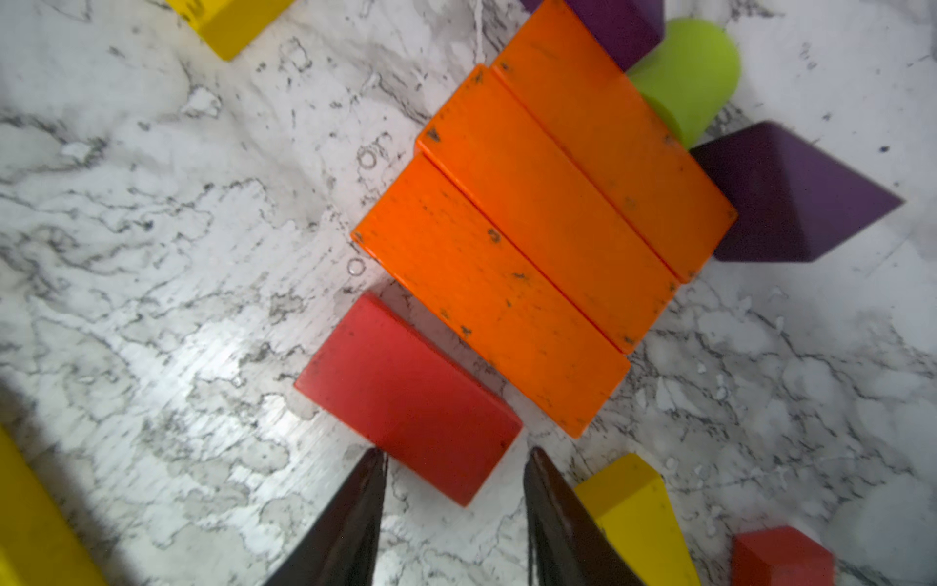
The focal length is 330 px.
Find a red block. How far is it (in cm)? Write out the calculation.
Position in the image: (378, 377)
Opposite edges: (329, 337), (497, 462)
Apparent span = √((497 - 329)² + (462 - 337)²) = 209 px
Physical span ≈ 5.8 cm
Distance from the camera = focal length · physical span / apparent span = 330 · 5.8 / 209 = 9.2 cm
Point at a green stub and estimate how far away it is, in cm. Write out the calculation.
Position in the image: (684, 78)
Opposite edges: (656, 113), (723, 31)
Apparent span = √((723 - 656)² + (113 - 31)²) = 106 px
Physical span ≈ 3.1 cm
Distance from the camera = focal length · physical span / apparent span = 330 · 3.1 / 106 = 9.7 cm
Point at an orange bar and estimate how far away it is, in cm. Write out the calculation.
Position in the image: (424, 233)
Opposite edges: (385, 194), (605, 401)
Apparent span = √((605 - 385)² + (401 - 194)²) = 302 px
Physical span ≈ 8.7 cm
Distance from the camera = focal length · physical span / apparent span = 330 · 8.7 / 302 = 9.5 cm
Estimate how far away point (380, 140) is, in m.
0.10
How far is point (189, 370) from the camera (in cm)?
9.4
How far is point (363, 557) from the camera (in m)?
0.08
